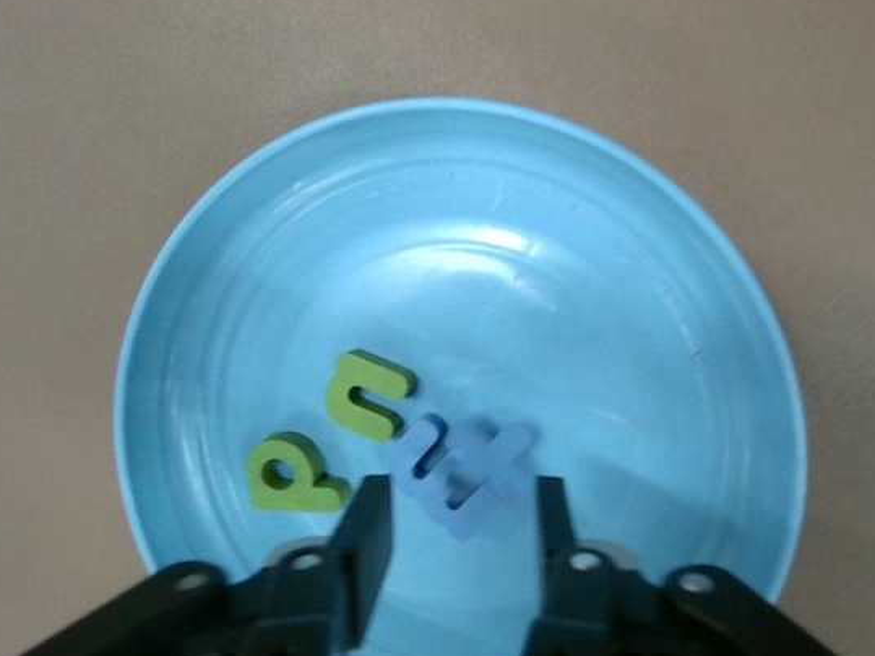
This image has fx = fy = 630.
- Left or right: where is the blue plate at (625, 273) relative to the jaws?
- Right
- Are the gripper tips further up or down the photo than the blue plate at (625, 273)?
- Down
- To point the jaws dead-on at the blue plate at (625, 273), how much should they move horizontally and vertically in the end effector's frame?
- Right by 46 mm, up by 67 mm
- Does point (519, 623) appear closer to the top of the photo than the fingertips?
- No
